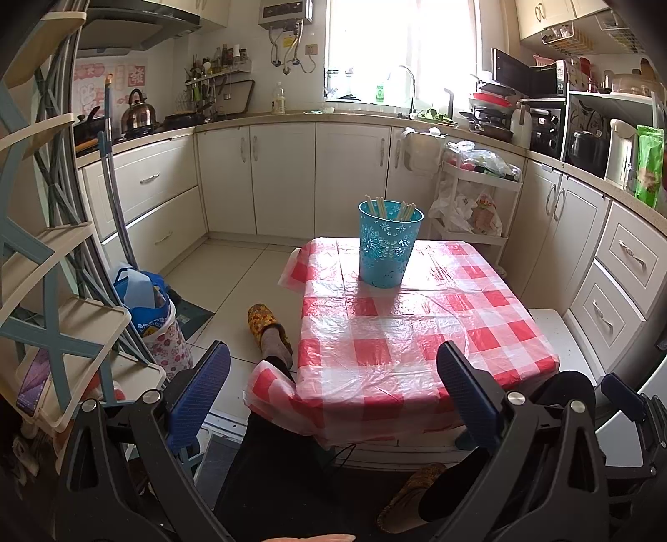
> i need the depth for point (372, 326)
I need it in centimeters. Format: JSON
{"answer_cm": 44.7}
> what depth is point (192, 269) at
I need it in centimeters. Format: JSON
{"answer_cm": 133.7}
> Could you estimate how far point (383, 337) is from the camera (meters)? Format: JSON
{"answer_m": 0.424}
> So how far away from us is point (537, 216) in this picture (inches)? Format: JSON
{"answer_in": 36.1}
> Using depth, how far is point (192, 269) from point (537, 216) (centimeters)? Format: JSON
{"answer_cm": 185.3}
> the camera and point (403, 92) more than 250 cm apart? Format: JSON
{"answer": false}
